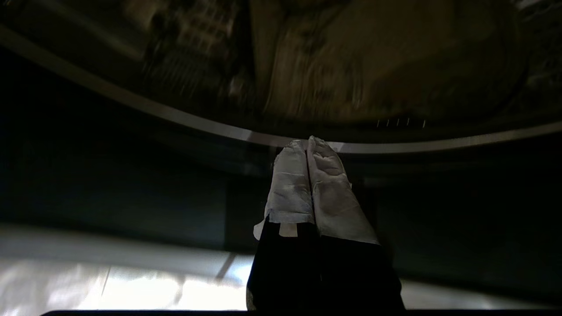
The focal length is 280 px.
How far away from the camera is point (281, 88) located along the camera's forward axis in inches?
11.05

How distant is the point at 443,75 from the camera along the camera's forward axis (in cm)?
25.0
